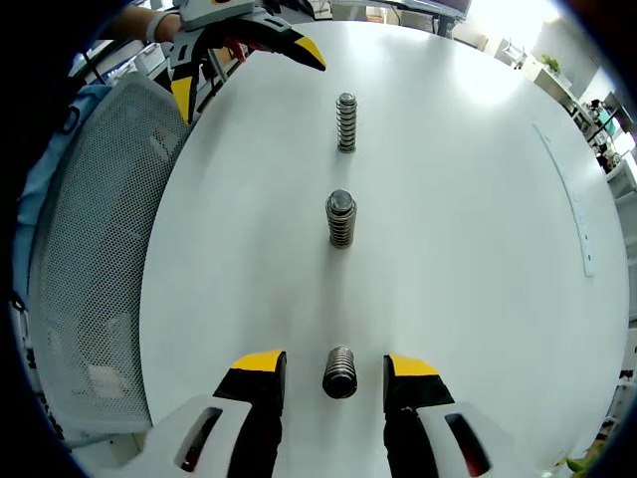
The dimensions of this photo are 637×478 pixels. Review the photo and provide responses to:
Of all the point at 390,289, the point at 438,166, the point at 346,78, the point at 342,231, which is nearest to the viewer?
the point at 342,231

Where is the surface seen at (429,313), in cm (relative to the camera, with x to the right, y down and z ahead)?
(7.6, 4.5, 14.0)

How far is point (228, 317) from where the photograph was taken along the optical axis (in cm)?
14.8

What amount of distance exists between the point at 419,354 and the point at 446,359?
1.00 inches

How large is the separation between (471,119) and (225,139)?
314mm

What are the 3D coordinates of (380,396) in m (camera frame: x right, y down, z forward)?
(0.039, 0.106, 0.126)

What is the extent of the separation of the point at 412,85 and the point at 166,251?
36.9cm

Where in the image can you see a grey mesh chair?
(86, 248)

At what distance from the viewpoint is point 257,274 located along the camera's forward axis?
155 millimetres

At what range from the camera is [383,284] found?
0.15m

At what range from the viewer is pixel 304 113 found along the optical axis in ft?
0.65

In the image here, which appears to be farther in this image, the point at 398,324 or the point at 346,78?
the point at 346,78

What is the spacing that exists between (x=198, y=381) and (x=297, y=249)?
148 millimetres

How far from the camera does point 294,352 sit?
139mm

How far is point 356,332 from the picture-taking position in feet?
0.46

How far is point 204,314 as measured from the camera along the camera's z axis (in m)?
0.15

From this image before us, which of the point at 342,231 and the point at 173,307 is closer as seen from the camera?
the point at 342,231

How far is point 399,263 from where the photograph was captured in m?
0.15
